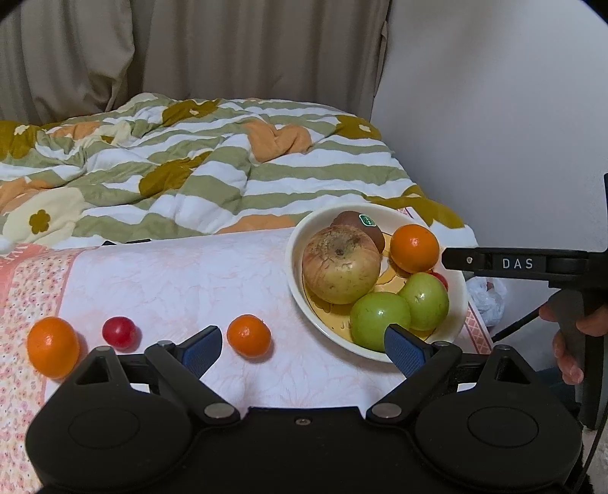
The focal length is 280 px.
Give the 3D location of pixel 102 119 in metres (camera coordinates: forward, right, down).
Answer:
(0.794, -0.789, -0.570)

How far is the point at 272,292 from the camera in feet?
0.915

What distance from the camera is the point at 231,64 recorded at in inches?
39.95

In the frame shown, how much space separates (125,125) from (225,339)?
950 mm

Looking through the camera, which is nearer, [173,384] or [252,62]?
[173,384]

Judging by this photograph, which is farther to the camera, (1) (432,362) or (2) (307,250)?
(2) (307,250)

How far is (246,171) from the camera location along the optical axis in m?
0.702

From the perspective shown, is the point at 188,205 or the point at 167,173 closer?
the point at 188,205

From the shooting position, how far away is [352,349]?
215 mm

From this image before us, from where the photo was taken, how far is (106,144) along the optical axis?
2.165 ft

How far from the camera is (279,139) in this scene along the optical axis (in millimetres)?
790

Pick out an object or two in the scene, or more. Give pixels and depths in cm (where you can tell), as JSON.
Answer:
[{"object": "beige curtain", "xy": [227, 49], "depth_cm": 94.6}, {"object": "cream bowl", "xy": [296, 243], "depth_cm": 28.2}, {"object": "larger orange", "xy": [52, 346]}, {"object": "apple", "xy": [342, 266], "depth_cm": 23.2}, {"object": "white wall", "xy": [494, 113], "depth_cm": 57.6}, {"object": "red tomato", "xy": [119, 333], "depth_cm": 20.3}]

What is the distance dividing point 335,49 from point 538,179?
41.56 inches

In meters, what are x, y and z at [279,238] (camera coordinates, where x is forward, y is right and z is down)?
(0.331, -0.027, -0.031)

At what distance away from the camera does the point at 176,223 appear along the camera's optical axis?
520 mm

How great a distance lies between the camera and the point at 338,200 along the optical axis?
0.602 metres

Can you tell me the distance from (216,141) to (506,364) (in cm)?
85.3

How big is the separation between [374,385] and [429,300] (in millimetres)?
91
